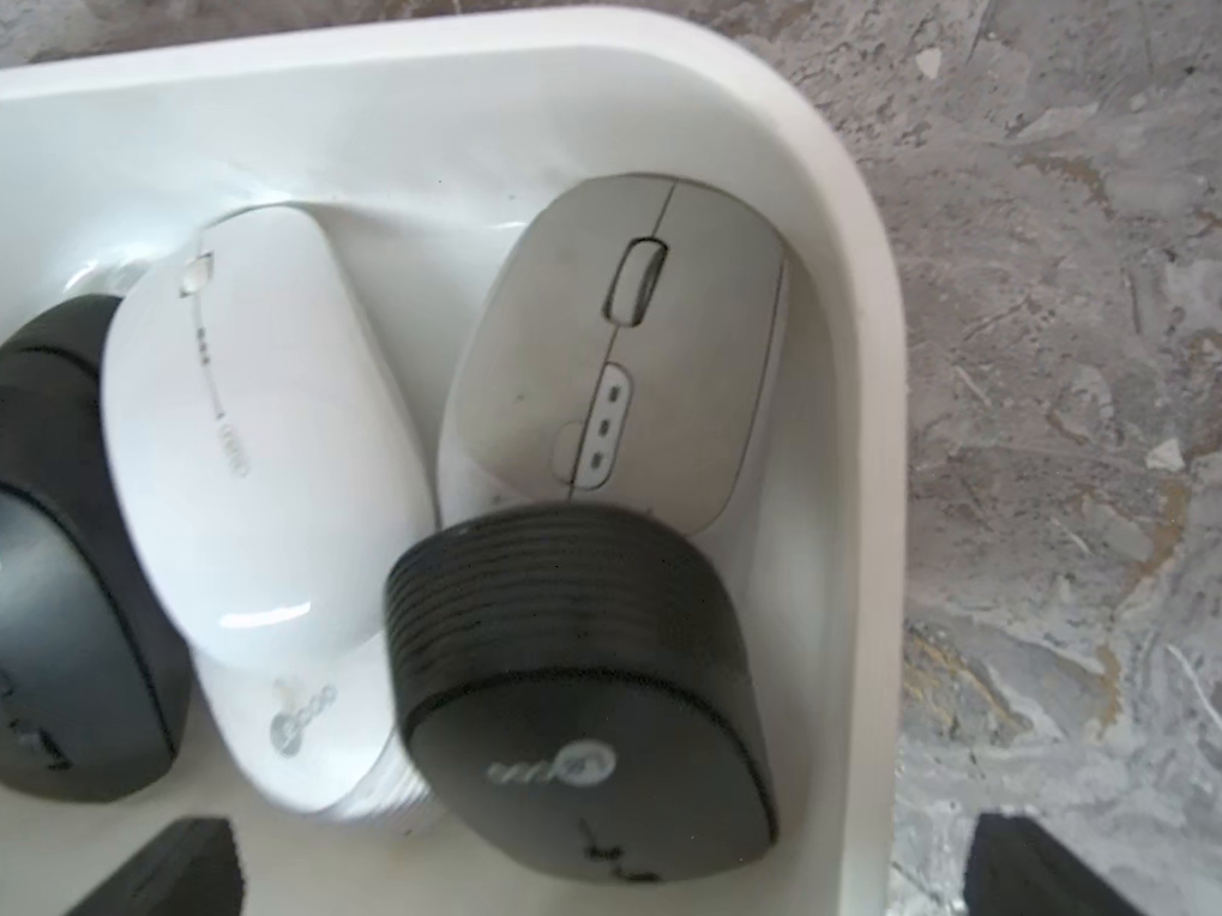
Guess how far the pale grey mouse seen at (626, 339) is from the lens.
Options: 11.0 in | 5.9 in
5.9 in
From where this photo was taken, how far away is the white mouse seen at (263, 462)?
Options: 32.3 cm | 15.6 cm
15.6 cm
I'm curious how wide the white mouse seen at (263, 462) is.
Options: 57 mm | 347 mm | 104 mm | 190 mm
57 mm
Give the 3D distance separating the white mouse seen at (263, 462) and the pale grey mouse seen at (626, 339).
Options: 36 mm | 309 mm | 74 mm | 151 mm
74 mm
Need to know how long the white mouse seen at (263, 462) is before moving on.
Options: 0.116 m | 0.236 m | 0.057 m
0.116 m
